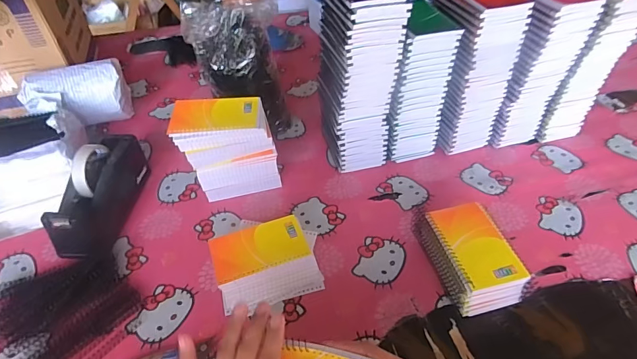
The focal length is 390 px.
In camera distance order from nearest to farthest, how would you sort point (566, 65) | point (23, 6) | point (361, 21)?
point (361, 21) → point (566, 65) → point (23, 6)

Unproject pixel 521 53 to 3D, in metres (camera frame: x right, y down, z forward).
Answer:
(0.332, -0.205, 0.637)

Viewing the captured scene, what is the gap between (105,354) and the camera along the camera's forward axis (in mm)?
502

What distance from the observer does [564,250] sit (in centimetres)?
61.0

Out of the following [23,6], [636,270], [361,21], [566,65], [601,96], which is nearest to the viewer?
[361,21]

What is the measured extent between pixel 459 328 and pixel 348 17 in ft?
1.450

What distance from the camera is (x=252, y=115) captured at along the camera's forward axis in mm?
601

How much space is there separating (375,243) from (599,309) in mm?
315

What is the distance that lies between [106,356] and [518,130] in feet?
2.580

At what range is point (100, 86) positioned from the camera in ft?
2.623

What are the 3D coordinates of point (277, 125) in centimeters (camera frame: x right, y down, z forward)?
(-8.5, -11.4, 82.0)

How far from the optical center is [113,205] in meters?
0.626

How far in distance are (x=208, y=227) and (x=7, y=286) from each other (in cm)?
29.1

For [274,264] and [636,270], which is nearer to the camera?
[274,264]

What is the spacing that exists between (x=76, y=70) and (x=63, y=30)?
0.150m

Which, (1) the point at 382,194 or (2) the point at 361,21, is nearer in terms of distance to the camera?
(2) the point at 361,21

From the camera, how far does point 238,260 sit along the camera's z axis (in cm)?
53.4

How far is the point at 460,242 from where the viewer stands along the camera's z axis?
52.8 cm

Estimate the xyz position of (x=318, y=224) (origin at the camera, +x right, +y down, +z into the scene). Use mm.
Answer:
(1, 75, 649)

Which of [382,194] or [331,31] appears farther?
[382,194]

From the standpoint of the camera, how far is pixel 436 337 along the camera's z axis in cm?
51.1

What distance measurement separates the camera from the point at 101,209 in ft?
1.966

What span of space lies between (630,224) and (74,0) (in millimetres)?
1304
